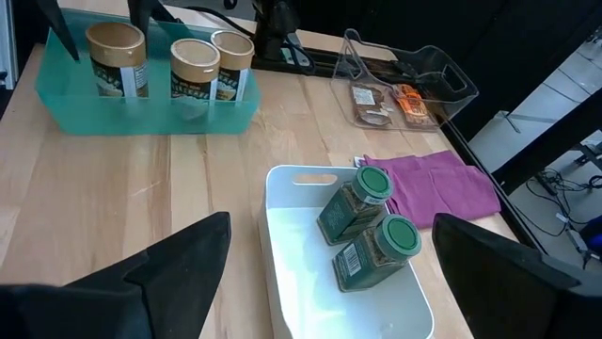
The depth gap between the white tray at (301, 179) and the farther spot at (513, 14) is 93.9cm.
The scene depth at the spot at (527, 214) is 198.8cm.
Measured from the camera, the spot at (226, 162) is 42.3cm away.
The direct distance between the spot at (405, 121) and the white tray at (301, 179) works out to 30.9cm.
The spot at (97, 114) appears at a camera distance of 36.1cm.
